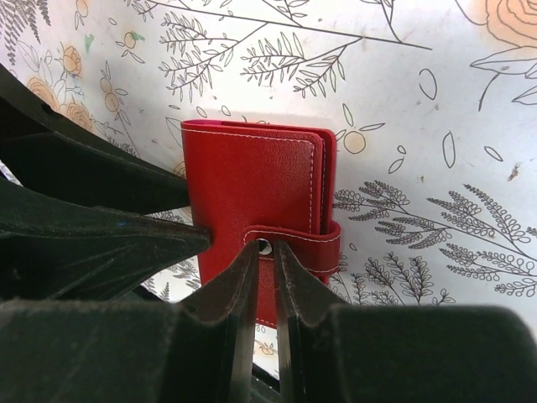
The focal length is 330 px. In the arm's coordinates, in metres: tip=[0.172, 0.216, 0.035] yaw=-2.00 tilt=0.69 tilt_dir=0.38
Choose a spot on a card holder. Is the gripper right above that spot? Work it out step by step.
Card holder: at (260, 180)
Where the gripper would land: (267, 246)
Error right in the picture ≈ -0.005 m
Error up in the picture ≈ 0.030 m
Picture right, in the arm's axes = (cos(yaw), sin(yaw)) = (cos(-2.00), sin(-2.00)) = (-0.416, -0.909)
Picture up, in the arm's axes = (-sin(yaw), cos(yaw)) = (0.909, -0.416)
Move = error right · picture right + error up · picture up = -0.005 · (-0.416, -0.909) + 0.030 · (0.909, -0.416) = (0.029, -0.008) m
New position = tip + move = (0.172, 0.216) + (0.029, -0.008) = (0.201, 0.208) m
Distance to move = √(0.029² + (-0.008)²) = 0.030 m
Lined up (within 0.02 m)? 0.030 ≥ 0.02, so no
